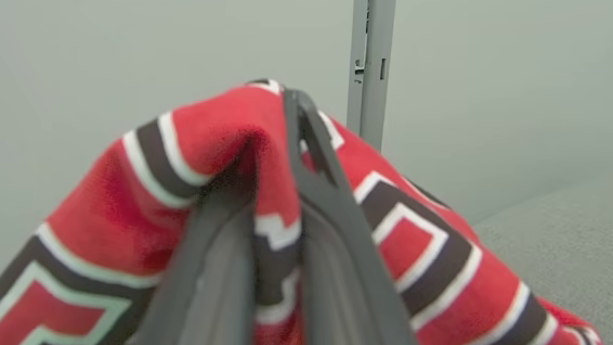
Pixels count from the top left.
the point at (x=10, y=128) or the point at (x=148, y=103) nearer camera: The point at (x=10, y=128)
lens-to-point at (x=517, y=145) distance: 1120 millimeters
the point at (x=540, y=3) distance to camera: 1008 millimeters
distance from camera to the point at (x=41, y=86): 540 millimeters
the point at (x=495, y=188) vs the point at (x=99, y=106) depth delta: 538 millimeters
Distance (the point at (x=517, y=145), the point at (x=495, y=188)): 97 millimeters
